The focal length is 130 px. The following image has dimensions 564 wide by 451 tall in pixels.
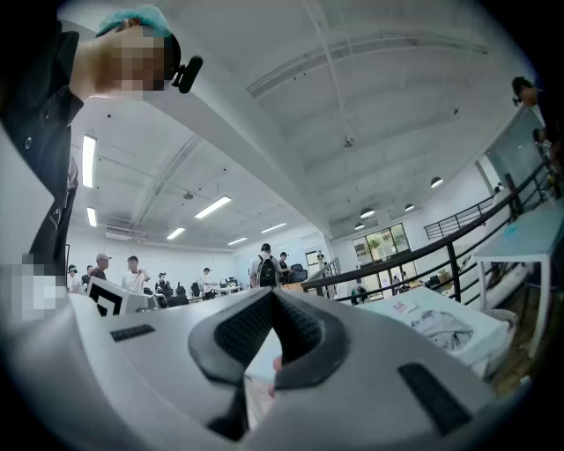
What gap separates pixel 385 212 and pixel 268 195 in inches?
229.31

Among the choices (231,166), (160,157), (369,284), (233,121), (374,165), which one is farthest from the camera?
(369,284)

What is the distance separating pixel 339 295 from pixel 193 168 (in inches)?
187.01

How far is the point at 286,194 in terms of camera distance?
1.805 metres

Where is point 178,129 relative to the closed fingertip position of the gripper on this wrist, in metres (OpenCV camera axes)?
(-1.503, -1.536, 1.412)

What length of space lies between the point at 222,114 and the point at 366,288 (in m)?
9.001

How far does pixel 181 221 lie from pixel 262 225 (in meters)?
3.405

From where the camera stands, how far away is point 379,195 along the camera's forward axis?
5.463 meters

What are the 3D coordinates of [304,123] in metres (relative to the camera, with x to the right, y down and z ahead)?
(0.539, -1.924, 2.154)

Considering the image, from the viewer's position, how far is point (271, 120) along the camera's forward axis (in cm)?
197.4

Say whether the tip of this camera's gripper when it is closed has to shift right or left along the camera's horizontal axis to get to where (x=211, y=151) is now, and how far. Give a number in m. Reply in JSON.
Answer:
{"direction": "left", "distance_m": 1.266}

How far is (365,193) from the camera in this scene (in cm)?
521.0

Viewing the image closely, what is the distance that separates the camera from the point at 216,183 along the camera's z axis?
3.209 metres

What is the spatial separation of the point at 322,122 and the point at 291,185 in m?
1.748

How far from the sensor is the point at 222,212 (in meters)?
4.625

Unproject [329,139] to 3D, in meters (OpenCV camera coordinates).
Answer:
(1.193, -1.920, 2.590)

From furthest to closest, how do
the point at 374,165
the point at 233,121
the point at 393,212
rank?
the point at 393,212, the point at 374,165, the point at 233,121

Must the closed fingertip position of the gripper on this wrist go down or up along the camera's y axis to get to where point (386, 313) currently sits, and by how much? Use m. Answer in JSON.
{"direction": "down", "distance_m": 0.492}

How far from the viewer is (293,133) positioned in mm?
2334

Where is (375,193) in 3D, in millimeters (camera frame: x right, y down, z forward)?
(4615, -1457, 5255)

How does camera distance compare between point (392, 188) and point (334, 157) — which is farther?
point (392, 188)

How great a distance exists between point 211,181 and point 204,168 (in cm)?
49.2

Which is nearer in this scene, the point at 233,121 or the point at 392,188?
the point at 233,121

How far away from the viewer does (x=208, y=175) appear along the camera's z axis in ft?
9.453

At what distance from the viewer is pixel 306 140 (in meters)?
2.563

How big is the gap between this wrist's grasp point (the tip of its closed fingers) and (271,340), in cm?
90.9

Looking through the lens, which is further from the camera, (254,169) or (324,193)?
(324,193)
